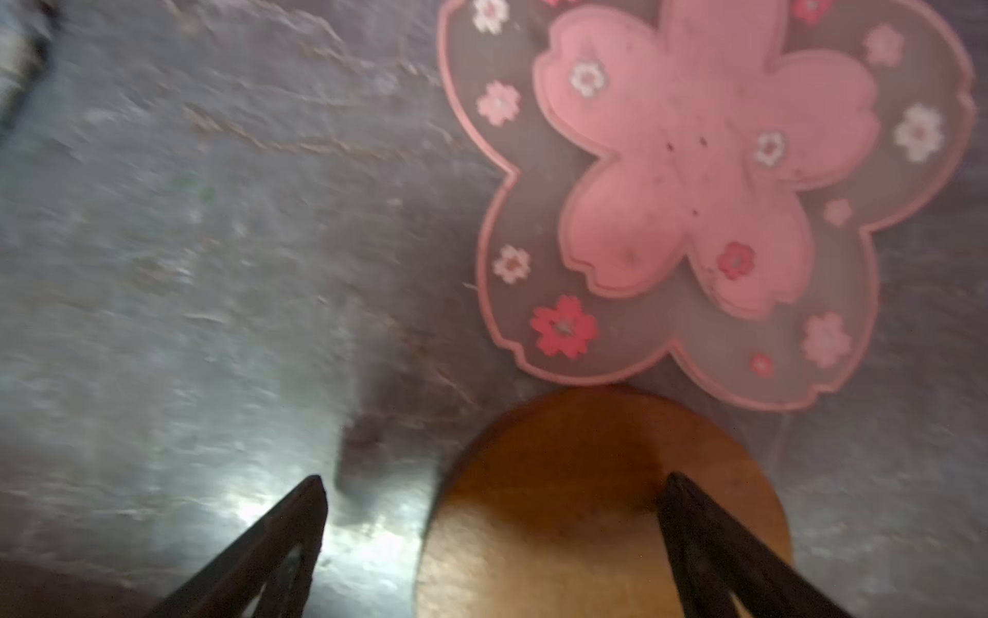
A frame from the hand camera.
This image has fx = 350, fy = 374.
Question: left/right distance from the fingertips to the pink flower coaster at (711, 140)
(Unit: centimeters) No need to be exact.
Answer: 6 centimeters right.

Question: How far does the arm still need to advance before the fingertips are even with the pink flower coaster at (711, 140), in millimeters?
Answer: About 48 millimeters.

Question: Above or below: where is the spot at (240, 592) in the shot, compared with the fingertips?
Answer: Below.

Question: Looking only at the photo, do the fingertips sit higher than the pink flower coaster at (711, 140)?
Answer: No.

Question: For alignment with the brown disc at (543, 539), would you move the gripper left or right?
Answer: Right.

